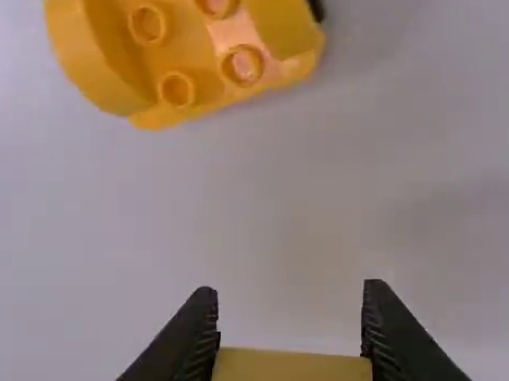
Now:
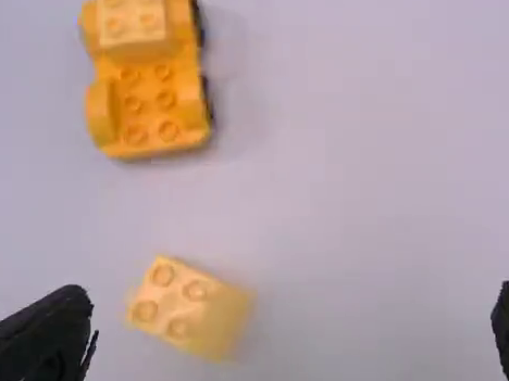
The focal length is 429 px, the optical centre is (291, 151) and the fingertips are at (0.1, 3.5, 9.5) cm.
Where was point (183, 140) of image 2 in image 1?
[274, 75]
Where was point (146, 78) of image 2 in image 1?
out of view
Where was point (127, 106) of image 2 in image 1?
[147, 32]
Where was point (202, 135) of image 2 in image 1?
[311, 58]
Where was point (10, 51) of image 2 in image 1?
out of view
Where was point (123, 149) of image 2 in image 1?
[167, 115]
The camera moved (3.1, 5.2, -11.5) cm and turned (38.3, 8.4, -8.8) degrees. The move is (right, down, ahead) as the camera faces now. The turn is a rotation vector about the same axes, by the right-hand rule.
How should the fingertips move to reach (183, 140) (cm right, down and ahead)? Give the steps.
In image 1: (274, 75)
Lens distortion: small
Without the rotation = (274, 75) rotated by (-38.3, -8.4, 8.8) degrees = (191, 374)
Shift in y = 374 - 140 = 234 px
Pixels from centre = 374 - 151 = 223 px
Depth = (focal length · move down - pixels from centre · move ahead) / shift = (429 · 5.2 - 223 · (-11.5)) / 234 = (2230.8 - (-2564.5)) / 234 = 4795.3 / 234 = 20.5 cm
Right of the camera = (x - centre x) · depth / focal length = (183 - 291) · 20.5 / 429 = -5.2 cm
Down from the camera = (y - centre y) · depth / focal length = (140 - 151) · 20.5 / 429 = -0.5 cm
From the fingertips = (right, down, depth) - fingertips = (-5.2, -0.5, 20.5) - (0.1, 3.5, 9.5) = (-5.3, -4.0, 11.0) cm
Between the fingers? no
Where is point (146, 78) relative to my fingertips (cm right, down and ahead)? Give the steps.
In image 1: out of view, so can't triangulate
Estimated depth ≈ 21.0 cm
Right of the camera = (x - centre x) · depth / focal length = (146 - 291) · 21.0 / 429 = -7.1 cm
Down from the camera = (y - centre y) · depth / focal length = (78 - 151) · 21.0 / 429 = -3.6 cm
From the fingertips = (right, down, depth) - fingertips = (-7.1, -3.6, 21.0) - (0.1, 3.5, 9.5) = (-7.2, -7.1, 11.5) cm
Between the fingers? no
